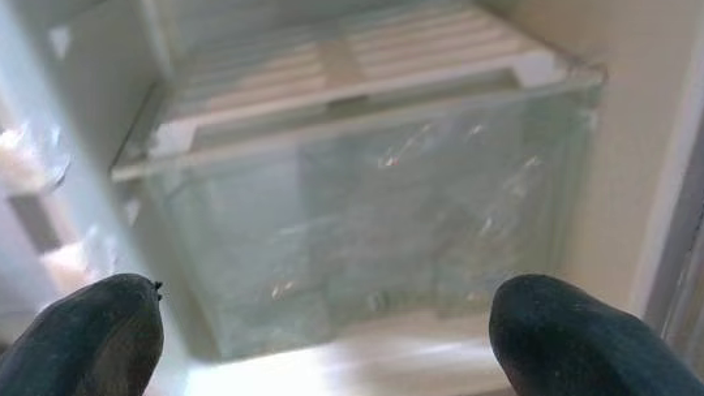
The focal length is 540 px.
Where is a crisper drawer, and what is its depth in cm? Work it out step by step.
Position in the image: (316, 231)
Endpoints: (181, 257), (575, 183)
Size in pixels = √((575 - 181)² + (257 - 183)²) = 401 px
True size ≈ 34.1 cm
Depth = focal length × true size / size in pixels = 540 × 34.1 / 401 = 45.9 cm
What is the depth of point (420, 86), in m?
0.39
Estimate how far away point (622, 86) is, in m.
0.37
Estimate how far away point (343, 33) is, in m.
0.51
